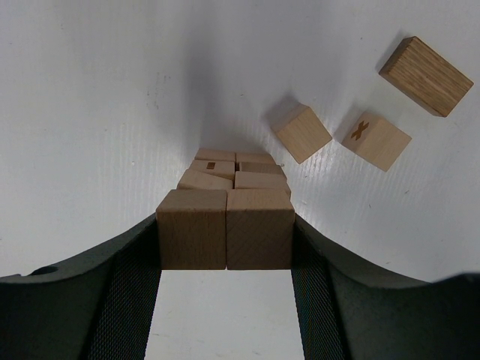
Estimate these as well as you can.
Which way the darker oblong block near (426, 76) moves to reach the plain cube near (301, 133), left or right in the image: left.
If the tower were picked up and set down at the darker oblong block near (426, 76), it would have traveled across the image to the right.
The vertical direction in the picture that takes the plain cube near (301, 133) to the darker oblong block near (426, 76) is up.
